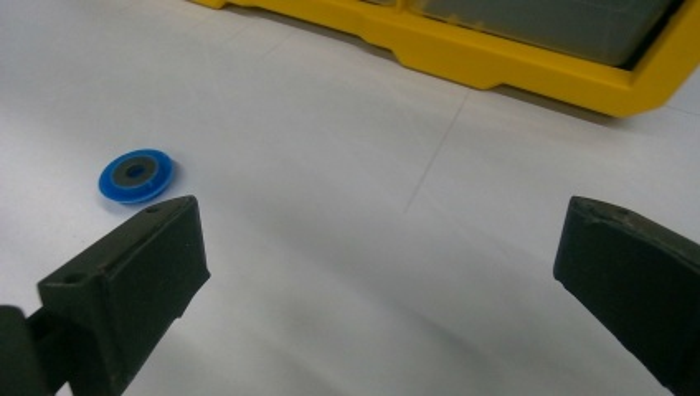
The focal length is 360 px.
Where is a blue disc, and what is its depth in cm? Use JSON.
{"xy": [137, 175], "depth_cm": 15.0}
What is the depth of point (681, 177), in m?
0.164
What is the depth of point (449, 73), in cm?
19.9
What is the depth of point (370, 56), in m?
0.219
